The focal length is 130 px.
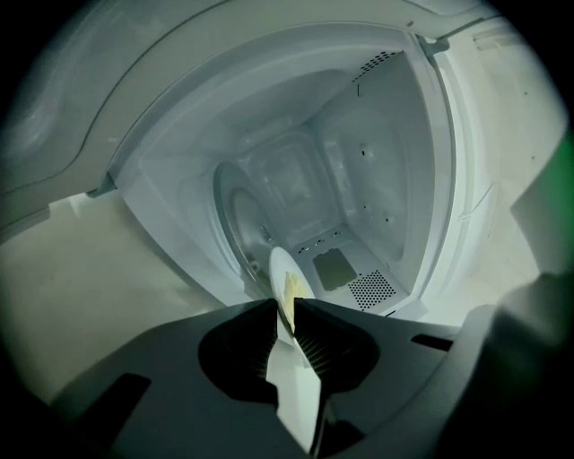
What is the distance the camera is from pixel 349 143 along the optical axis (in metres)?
0.196

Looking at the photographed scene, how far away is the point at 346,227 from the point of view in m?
0.367

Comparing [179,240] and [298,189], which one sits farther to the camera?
[298,189]

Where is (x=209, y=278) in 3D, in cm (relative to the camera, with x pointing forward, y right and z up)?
(10.4, -6.6, -4.0)

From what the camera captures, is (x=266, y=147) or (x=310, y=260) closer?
(x=266, y=147)

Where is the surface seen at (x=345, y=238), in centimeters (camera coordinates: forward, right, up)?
(34.1, 15.5, -1.6)

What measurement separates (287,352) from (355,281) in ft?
0.607

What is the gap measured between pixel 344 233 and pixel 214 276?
0.334 m

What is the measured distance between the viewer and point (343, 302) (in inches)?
8.63

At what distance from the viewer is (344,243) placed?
33.0cm

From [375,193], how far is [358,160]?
64 mm

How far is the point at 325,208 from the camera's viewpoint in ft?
1.187

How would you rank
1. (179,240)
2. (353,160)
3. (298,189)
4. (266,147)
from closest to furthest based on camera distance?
1. (179,240)
2. (353,160)
3. (266,147)
4. (298,189)

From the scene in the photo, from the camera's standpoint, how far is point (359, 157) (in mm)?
194

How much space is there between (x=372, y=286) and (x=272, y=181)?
0.309m

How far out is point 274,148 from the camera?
0.280m

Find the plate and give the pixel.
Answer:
(280, 268)

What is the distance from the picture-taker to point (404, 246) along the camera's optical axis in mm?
155
